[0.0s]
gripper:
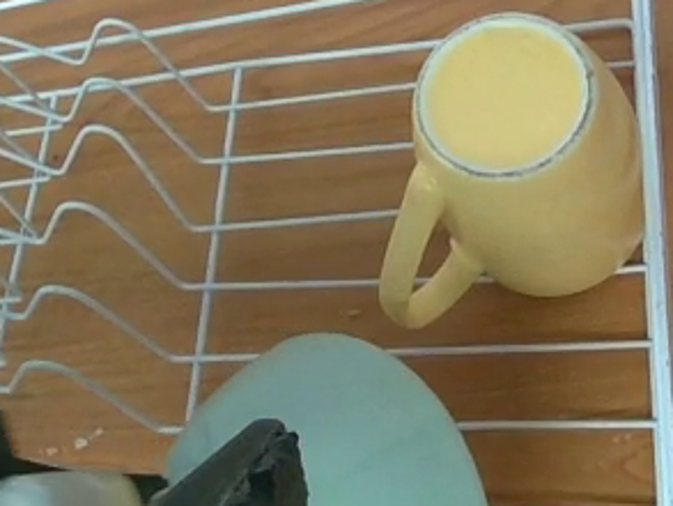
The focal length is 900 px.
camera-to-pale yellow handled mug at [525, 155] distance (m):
0.255
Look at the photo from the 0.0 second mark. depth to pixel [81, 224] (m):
0.480
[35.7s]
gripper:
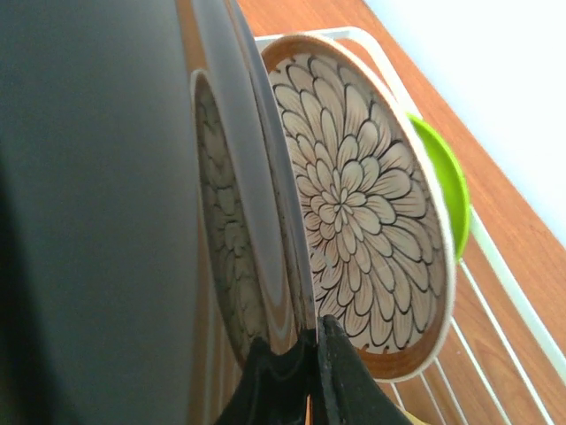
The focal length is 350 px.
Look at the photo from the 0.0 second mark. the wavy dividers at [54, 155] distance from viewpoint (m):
0.506
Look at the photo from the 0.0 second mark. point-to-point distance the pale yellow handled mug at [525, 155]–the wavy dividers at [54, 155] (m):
0.323
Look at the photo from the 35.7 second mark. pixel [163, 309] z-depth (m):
0.124
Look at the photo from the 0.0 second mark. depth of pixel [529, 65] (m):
0.261
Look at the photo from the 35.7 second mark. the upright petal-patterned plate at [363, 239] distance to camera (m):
0.218
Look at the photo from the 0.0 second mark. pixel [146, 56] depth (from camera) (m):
0.500
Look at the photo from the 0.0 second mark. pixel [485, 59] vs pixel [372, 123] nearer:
pixel [485, 59]
